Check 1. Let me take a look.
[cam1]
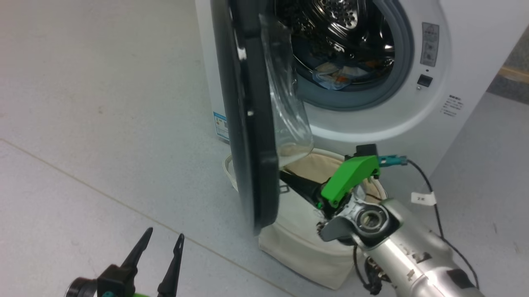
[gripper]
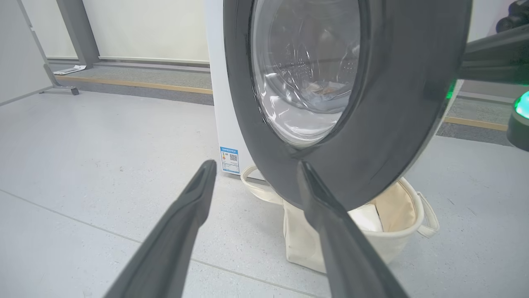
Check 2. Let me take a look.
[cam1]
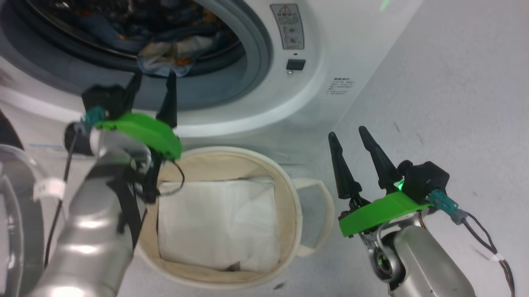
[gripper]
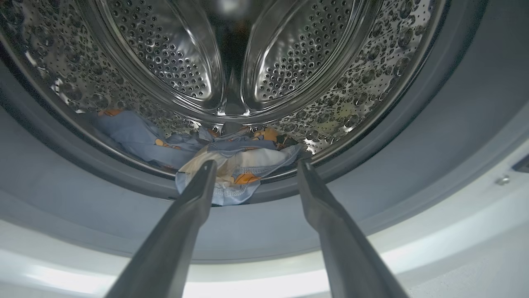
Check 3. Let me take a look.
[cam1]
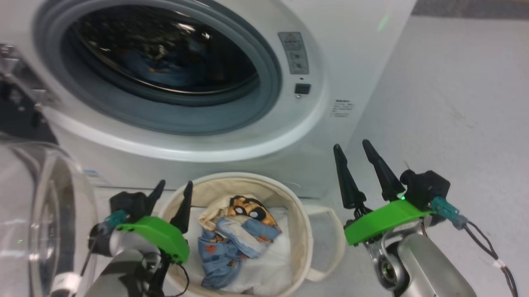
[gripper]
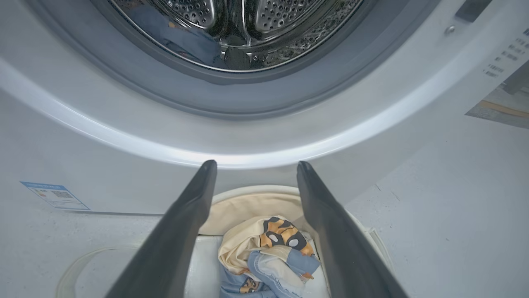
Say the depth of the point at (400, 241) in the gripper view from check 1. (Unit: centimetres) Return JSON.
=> {"value_cm": 37.4}
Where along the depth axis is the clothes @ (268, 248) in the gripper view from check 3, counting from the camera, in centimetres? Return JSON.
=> {"value_cm": 29.4}
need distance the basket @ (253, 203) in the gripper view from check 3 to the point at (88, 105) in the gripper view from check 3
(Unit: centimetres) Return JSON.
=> {"value_cm": 24.7}
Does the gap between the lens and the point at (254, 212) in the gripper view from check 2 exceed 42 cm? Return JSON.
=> {"value": false}
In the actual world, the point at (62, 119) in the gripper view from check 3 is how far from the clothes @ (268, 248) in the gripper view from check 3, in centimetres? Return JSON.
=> {"value_cm": 29.6}
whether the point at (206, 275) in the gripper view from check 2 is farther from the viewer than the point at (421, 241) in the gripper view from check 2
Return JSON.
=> {"value": true}
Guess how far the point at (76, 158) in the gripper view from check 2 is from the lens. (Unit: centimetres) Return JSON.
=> {"value_cm": 19.2}
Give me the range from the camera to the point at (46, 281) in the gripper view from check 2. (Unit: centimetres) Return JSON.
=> {"value_cm": 18.1}
